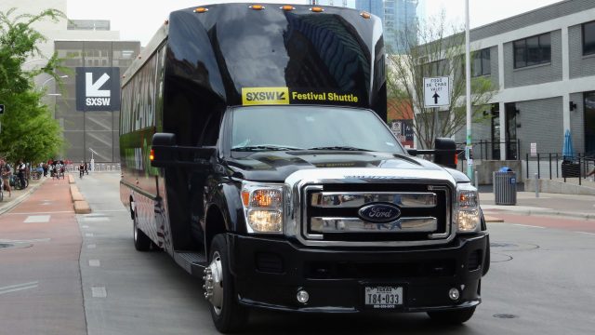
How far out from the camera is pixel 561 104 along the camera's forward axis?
40312 millimetres

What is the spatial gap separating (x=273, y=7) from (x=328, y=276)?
12.0 ft

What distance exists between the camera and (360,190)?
6.20 metres

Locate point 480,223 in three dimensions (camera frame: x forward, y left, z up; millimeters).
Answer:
(6727, -1550, -477)

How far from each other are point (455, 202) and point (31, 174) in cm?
7400

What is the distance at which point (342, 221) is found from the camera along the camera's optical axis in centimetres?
618

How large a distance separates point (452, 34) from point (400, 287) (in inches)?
1292

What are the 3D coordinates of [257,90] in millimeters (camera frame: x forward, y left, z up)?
(8328, 415, 806)

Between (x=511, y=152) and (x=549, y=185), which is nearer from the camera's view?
(x=549, y=185)

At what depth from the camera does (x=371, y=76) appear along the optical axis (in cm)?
887

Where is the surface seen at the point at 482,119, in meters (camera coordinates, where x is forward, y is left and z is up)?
(41.59, -9.73, 2.51)

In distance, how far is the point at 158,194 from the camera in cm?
983

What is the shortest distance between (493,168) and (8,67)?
89.0 ft

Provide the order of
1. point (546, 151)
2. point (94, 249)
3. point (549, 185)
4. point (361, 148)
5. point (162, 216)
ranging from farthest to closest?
point (546, 151)
point (549, 185)
point (94, 249)
point (162, 216)
point (361, 148)

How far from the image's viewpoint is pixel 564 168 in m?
35.4

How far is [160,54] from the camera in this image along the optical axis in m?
9.62

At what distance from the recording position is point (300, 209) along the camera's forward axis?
619 centimetres

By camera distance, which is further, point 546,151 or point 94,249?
point 546,151

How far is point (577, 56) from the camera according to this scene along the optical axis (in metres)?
38.9

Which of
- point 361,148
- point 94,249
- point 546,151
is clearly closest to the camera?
point 361,148

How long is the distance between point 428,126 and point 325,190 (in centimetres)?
3008

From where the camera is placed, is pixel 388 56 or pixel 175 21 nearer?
pixel 175 21

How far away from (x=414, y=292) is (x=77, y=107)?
77301 mm
